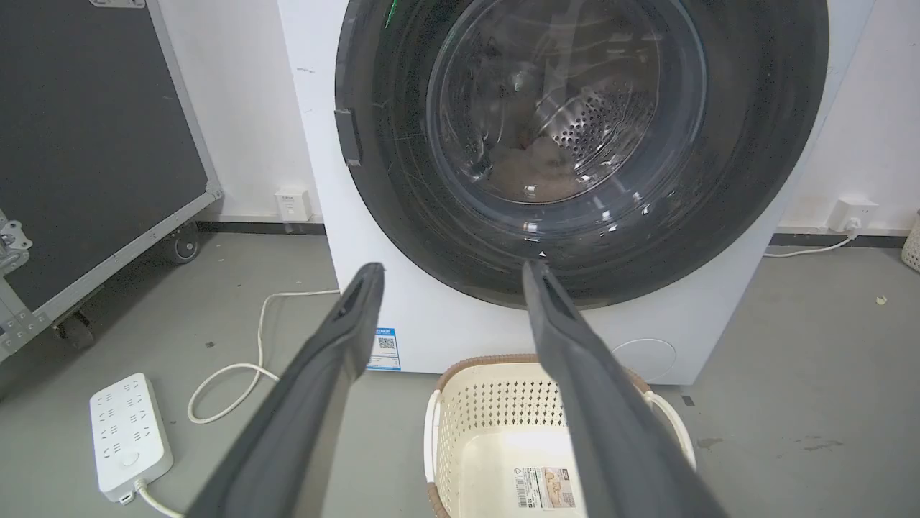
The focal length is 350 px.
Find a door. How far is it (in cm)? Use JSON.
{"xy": [402, 201], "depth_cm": 43.4}
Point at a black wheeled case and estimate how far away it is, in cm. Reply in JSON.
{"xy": [85, 144], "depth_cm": 69.3}
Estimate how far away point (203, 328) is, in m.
0.813
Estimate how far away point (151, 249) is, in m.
1.011
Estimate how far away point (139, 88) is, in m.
0.810
